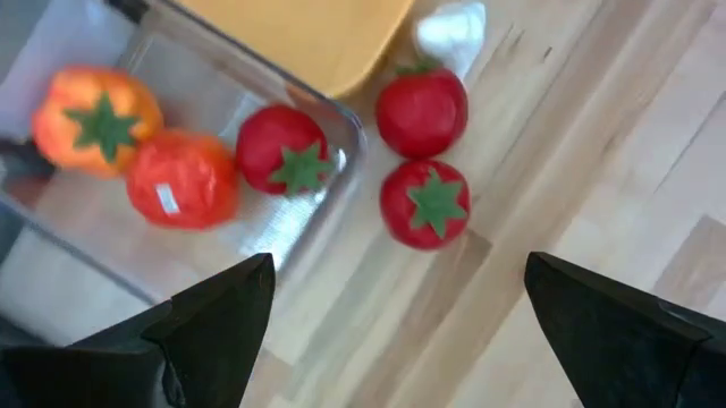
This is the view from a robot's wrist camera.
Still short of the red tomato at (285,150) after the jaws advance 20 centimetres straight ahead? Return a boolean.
false
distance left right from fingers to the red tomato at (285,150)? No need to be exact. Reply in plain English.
Relative to the jaws, the side-to-side position of the red tomato at (285,150) is 6 centimetres to the left.
